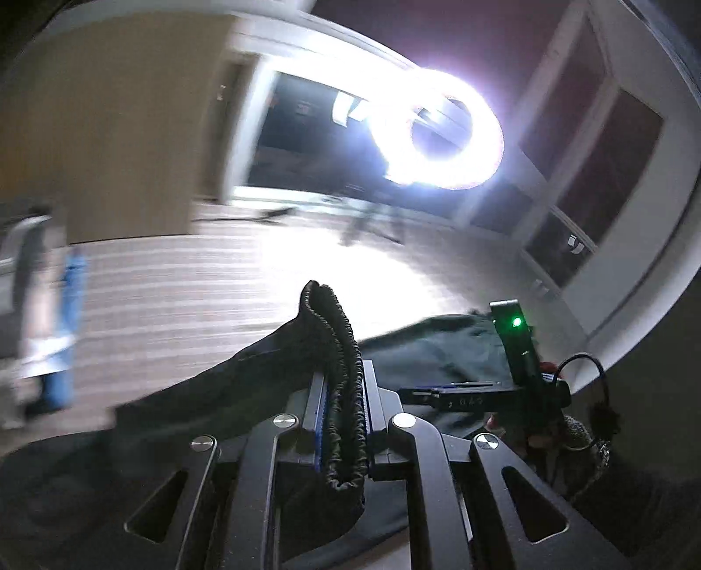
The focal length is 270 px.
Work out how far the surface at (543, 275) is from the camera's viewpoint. The camera is 129.2 cm from the surface at (543, 275).
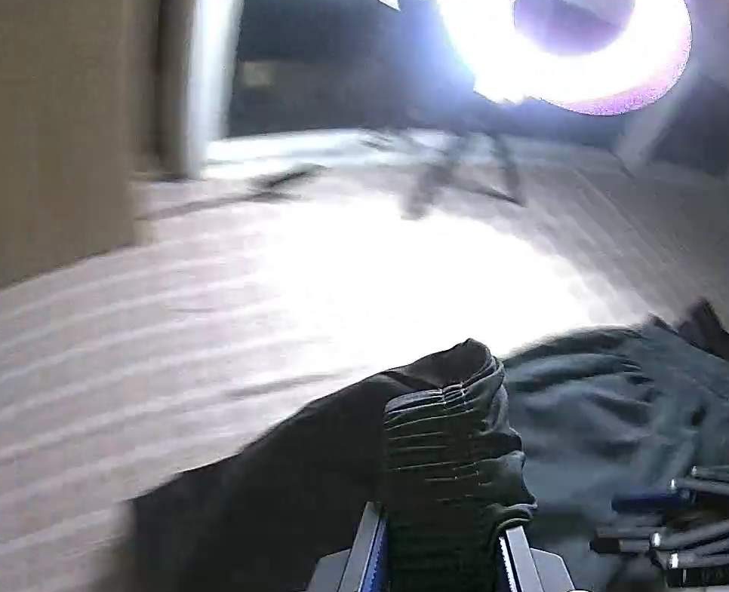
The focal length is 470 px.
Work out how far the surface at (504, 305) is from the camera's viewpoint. The camera is 49.2 cm from the surface at (504, 305).
